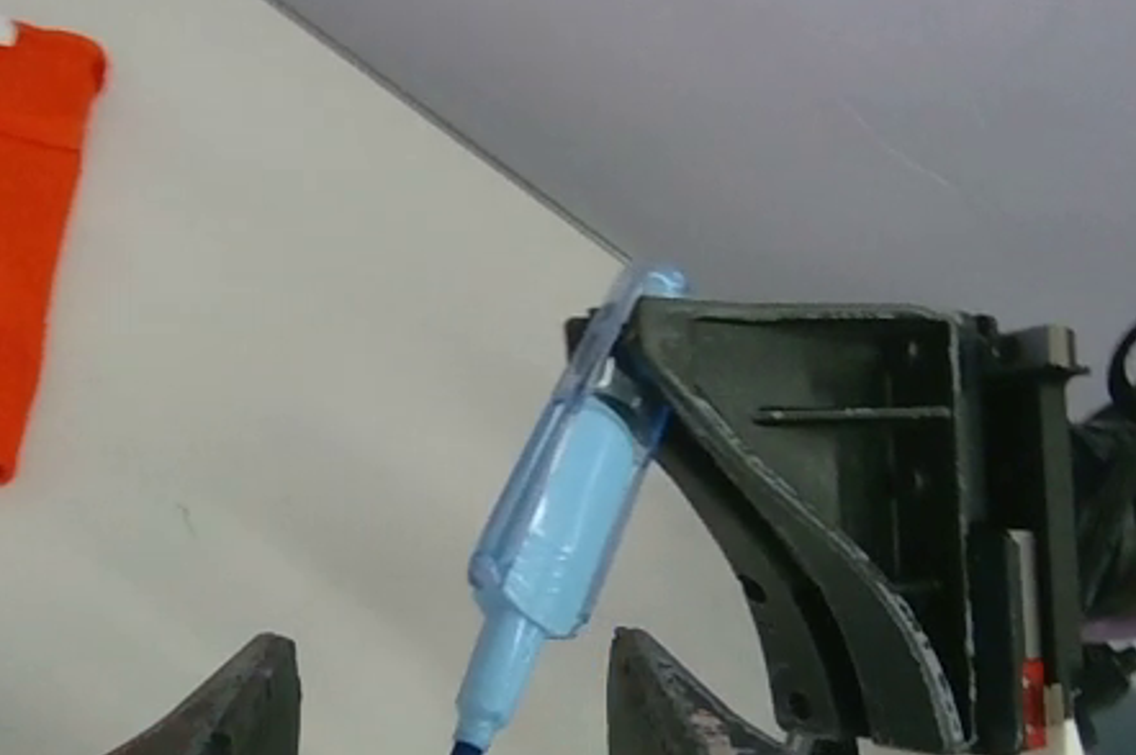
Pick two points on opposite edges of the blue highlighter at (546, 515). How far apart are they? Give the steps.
Physical span ≈ 2.4 cm
Opposite edges: (500, 497), (615, 542)
Span in pixels = √((615 - 500)² + (542 - 497)²) = 123 px
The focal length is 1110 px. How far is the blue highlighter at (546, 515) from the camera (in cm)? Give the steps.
Depth = focal length · physical span / span in pixels = 1110 · 2.4 / 123 = 21.7 cm
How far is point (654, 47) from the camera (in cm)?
73.9
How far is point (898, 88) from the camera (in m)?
0.684
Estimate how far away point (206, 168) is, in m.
0.642
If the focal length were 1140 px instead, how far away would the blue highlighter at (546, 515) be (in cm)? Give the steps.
Depth = focal length · physical span / span in pixels = 1140 · 2.4 / 123 = 22.2 cm
